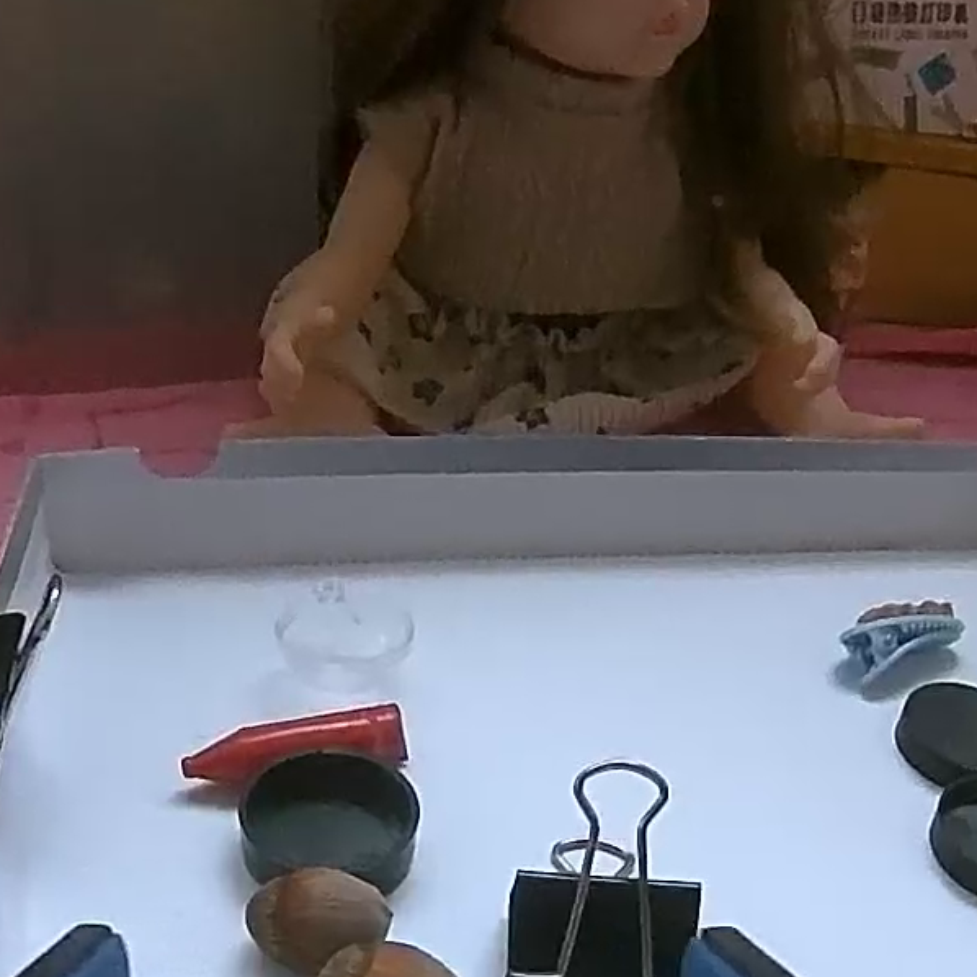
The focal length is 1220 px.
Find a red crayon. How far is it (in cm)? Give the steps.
Location: (370, 732)
Opposite edges: (185, 758), (404, 731)
Apparent span = √((404 - 185)² + (758 - 731)²) = 221 px
Actual span ≈ 4.4 cm
Depth = focal length · actual span / apparent span = 1220 · 4.4 / 221 = 24.3 cm
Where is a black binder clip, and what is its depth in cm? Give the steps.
Location: (587, 932)
Opposite edges: (515, 876), (698, 883)
Apparent span = √((698 - 515)² + (883 - 876)²) = 183 px
Actual span ≈ 3.2 cm
Depth = focal length · actual span / apparent span = 1220 · 3.2 / 183 = 21.3 cm
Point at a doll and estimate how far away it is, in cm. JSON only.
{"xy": [587, 216], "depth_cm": 36.3}
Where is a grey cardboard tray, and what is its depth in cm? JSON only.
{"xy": [278, 504], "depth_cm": 30.7}
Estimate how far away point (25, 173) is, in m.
0.394
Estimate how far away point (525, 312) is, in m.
0.383
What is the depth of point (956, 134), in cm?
44.9
